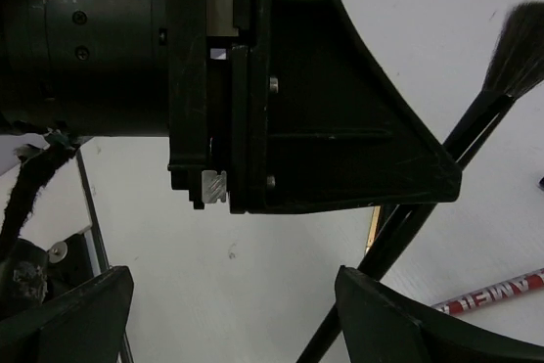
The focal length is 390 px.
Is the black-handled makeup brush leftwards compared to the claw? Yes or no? No
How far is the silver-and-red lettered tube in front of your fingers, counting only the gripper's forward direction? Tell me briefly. I'd say 72 millimeters.
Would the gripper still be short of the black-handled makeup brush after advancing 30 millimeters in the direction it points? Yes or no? Yes
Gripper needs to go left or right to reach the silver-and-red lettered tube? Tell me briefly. Right.
